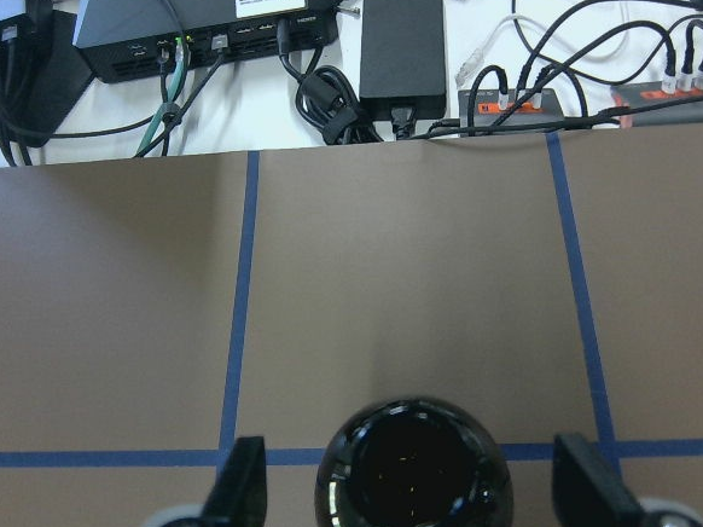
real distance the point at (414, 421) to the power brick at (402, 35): 45.3 cm
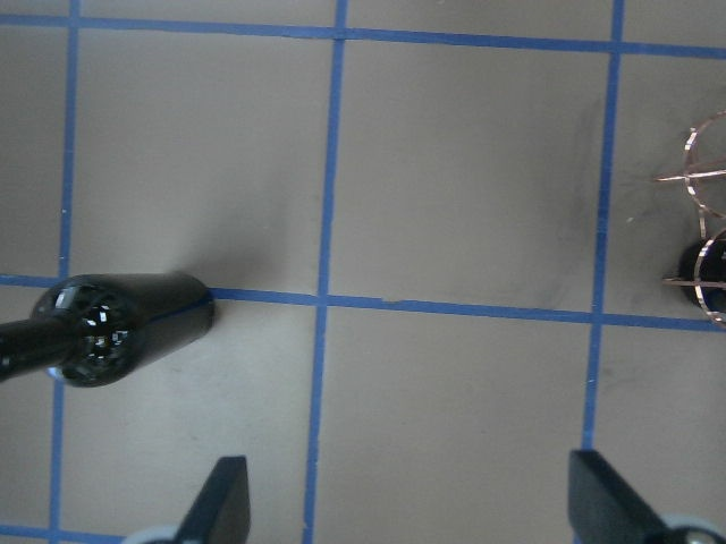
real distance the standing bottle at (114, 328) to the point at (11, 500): 31.2 cm
